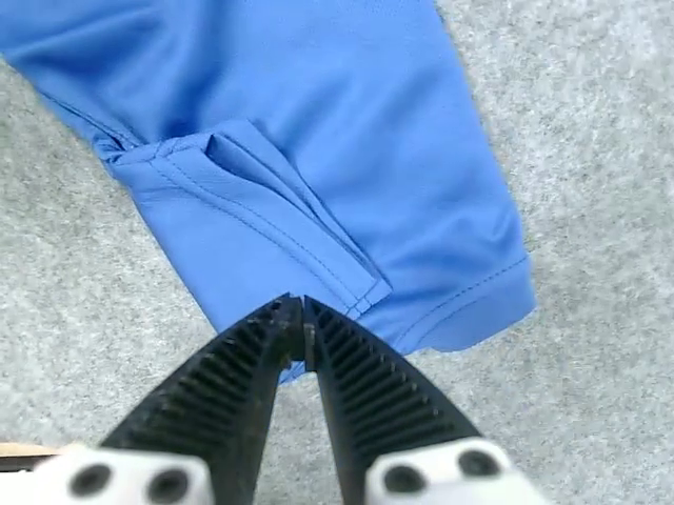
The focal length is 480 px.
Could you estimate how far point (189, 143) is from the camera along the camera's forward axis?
0.196 metres

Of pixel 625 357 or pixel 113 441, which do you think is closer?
pixel 113 441

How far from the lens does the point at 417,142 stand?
207 millimetres

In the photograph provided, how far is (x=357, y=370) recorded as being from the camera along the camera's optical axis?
4.12 inches

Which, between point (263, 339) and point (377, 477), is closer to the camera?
point (377, 477)

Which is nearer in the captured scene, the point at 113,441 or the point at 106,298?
the point at 113,441

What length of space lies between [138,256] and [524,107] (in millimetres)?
185

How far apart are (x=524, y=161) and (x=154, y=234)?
0.171 metres

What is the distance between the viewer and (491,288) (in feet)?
0.750

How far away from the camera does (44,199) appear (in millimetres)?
212

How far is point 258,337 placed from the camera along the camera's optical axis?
116 mm

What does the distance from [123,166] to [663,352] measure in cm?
28.0

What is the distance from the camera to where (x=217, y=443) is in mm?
85

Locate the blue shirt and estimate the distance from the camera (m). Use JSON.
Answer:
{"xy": [316, 104], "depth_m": 0.202}

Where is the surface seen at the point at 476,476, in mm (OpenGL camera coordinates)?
(23, -36, -75)

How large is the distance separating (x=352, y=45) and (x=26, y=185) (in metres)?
0.152

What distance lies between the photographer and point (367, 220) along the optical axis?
0.712ft

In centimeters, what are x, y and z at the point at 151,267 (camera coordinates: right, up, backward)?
(-8.5, -1.1, -22.6)
